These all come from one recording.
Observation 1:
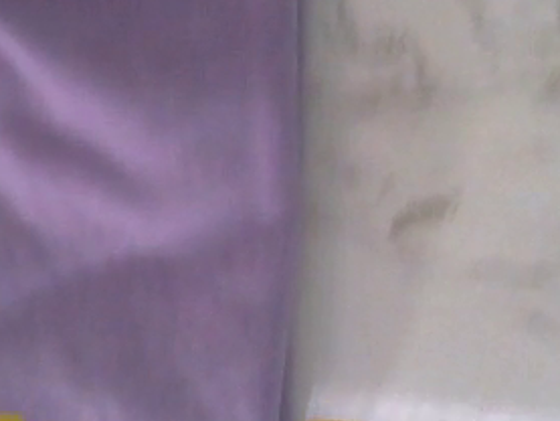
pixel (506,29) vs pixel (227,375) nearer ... pixel (506,29)
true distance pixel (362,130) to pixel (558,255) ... 1.9 inches
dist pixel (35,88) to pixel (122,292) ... 2.1 inches
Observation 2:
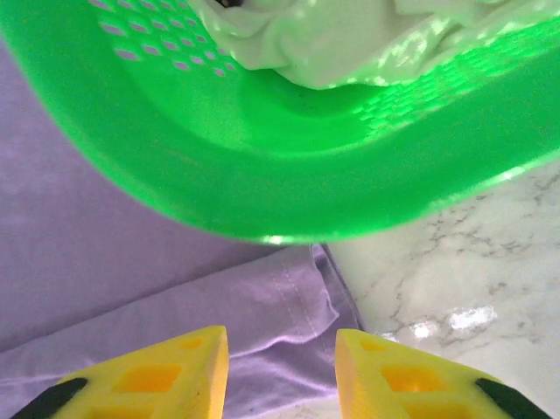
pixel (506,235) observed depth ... 6.2 inches
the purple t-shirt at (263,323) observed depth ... 7.3 inches
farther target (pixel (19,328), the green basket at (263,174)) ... pixel (19,328)
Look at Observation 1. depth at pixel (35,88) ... 7.0 inches
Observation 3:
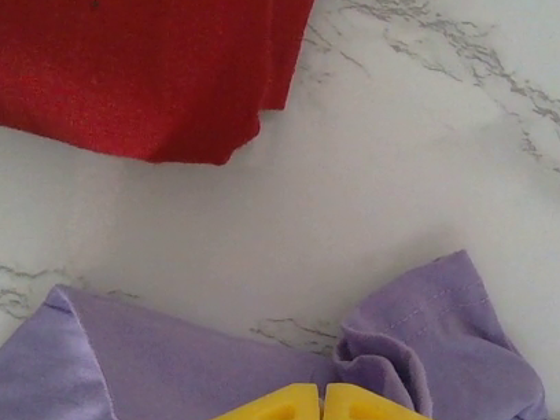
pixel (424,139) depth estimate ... 7.6 inches
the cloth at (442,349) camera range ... 7.3 inches
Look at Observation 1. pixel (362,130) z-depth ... 7.0 inches
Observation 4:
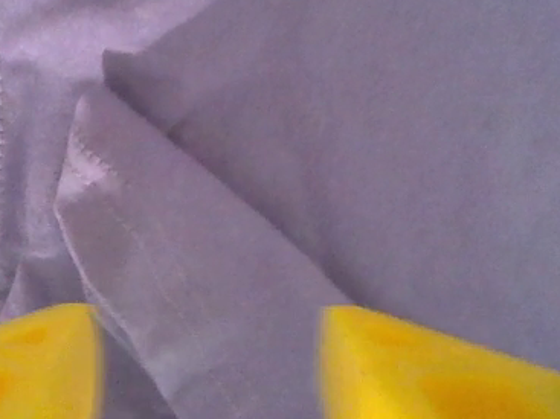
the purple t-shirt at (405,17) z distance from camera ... 6.3 inches
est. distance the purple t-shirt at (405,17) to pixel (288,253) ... 2.8 inches
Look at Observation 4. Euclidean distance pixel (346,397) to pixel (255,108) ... 3.5 inches
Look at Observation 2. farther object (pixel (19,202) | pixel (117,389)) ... pixel (19,202)
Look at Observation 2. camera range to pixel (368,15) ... 5.1 inches
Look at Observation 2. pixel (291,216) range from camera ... 3.0 inches
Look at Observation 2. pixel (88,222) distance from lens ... 7.7 inches
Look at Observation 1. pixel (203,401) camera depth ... 7.7 inches
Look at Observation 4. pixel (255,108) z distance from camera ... 6.2 inches
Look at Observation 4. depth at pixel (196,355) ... 6.2 inches
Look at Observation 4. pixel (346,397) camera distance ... 3.3 inches
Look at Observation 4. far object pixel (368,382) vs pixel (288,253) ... pixel (288,253)
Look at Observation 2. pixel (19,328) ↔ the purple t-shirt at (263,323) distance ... 6.3 inches
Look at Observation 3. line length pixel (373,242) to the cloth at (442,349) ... 1.8 inches
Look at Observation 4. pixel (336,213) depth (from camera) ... 6.8 inches
